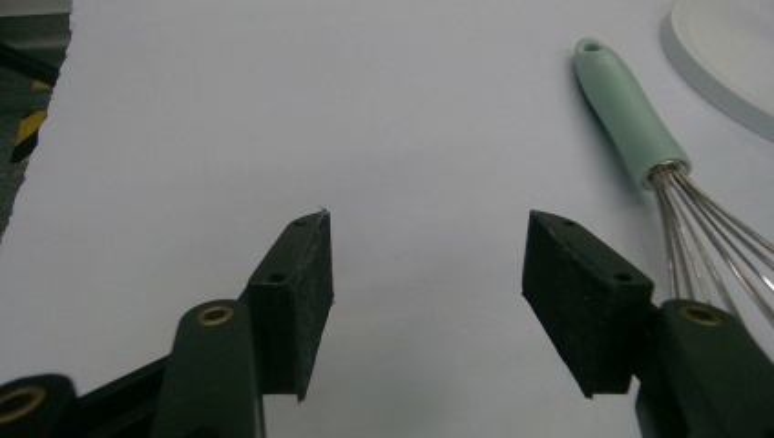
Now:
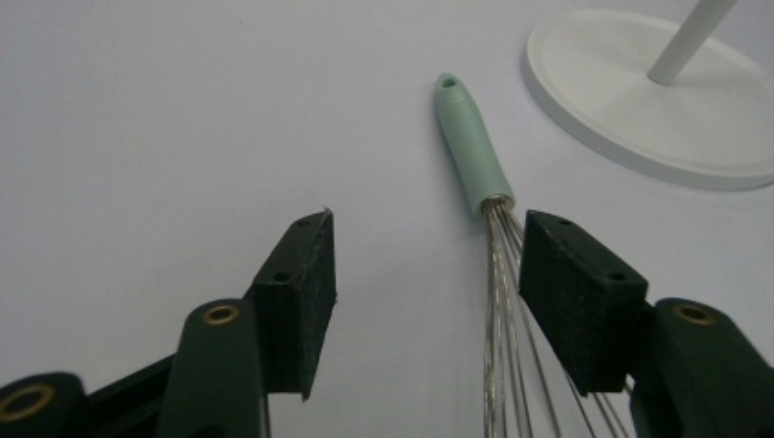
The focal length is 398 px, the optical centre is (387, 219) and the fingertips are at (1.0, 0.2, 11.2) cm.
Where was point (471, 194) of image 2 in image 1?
[631, 161]
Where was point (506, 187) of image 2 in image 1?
[679, 151]
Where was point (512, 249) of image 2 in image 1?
[698, 217]
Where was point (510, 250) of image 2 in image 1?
[694, 219]
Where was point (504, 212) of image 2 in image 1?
[684, 178]
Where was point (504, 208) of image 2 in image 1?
[681, 174]
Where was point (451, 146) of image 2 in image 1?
[599, 112]
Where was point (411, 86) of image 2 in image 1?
[544, 53]
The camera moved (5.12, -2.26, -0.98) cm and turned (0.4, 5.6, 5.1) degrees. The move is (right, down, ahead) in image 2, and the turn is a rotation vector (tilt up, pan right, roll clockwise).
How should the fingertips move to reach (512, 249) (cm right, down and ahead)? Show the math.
Match in image 1: (698, 217)
Lens distortion: small
Corrected for the turn = (698, 217) rotated by (-0.4, -5.6, -5.1) degrees = (638, 196)
Parallax in x = 638 - 512 = 126 px
Pixels from centre = 638 - 387 = 251 px
Depth = (focal length · move right - pixels from centre · move ahead) / parallax = (398 · 5.12 - 251 · (-0.98)) / 126 = (2037.76 - (-245.98)) / 126 = 2283.74 / 126 = 18.1 cm
Right of the camera = (x - centre x) · depth / focal length = (512 - 387) · 18.1 / 398 = 5.7 cm
Down from the camera = (y - centre y) · depth / focal length = (249 - 219) · 18.1 / 398 = 1.4 cm
Offset = (right, down, depth) - fingertips = (5.7, 1.4, 18.1) - (1.0, 0.2, 11.2) = (4.7, 1.2, 6.9) cm
Would the fingertips close on that exact spot? no
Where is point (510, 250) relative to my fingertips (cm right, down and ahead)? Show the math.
Match in image 1: (694, 219)
Lens distortion: small
Corrected for the turn = (694, 219) rotated by (-0.4, -5.6, -5.1) degrees = (635, 198)
Parallax in x = 635 - 510 = 125 px
Pixels from centre = 635 - 387 = 248 px
Depth = (focal length · move right - pixels from centre · move ahead) / parallax = (398 · 5.12 - 248 · (-0.98)) / 125 = (2037.76 - (-243.04)) / 125 = 2280.8 / 125 = 18.2 cm
Right of the camera = (x - centre x) · depth / focal length = (510 - 387) · 18.2 / 398 = 5.6 cm
Down from the camera = (y - centre y) · depth / focal length = (250 - 219) · 18.2 / 398 = 1.4 cm
Offset = (right, down, depth) - fingertips = (5.6, 1.4, 18.2) - (1.0, 0.2, 11.2) = (4.6, 1.2, 7.0) cm
Would the fingertips close on that exact spot? no
